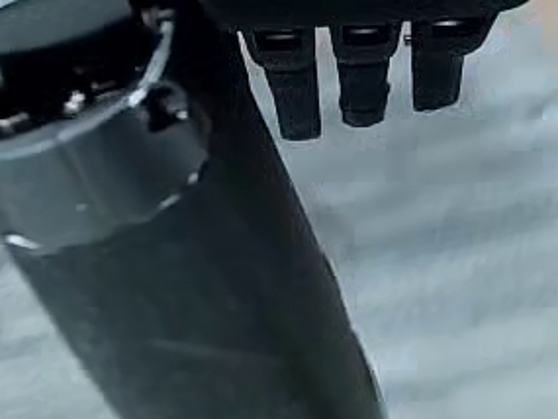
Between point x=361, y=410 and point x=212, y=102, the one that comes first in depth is point x=212, y=102.
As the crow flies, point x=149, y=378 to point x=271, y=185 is 30 millimetres.
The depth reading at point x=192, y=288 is 73 millimetres.
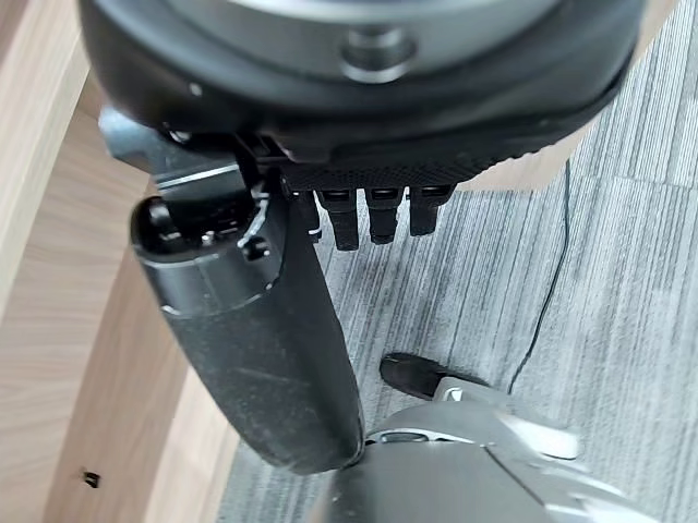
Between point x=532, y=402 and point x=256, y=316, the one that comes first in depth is point x=256, y=316.
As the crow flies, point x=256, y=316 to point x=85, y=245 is 599 millimetres.
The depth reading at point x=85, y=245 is 515 millimetres.
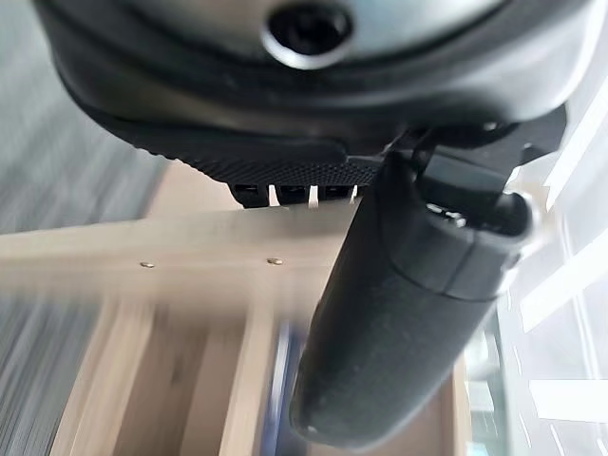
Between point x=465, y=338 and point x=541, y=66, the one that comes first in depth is point x=541, y=66.
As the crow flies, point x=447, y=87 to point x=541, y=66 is 12 millimetres.
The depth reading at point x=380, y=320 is 60 millimetres.
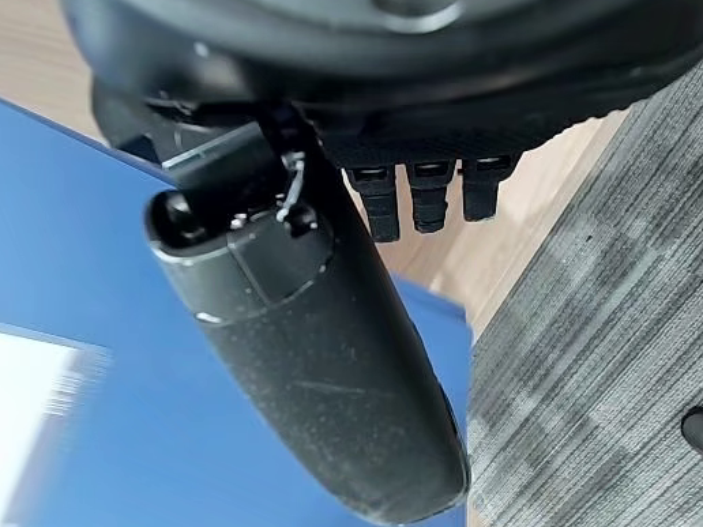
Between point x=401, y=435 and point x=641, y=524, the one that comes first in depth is point x=401, y=435.
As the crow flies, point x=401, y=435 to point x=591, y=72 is 66 millimetres.
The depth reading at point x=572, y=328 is 612 millimetres.
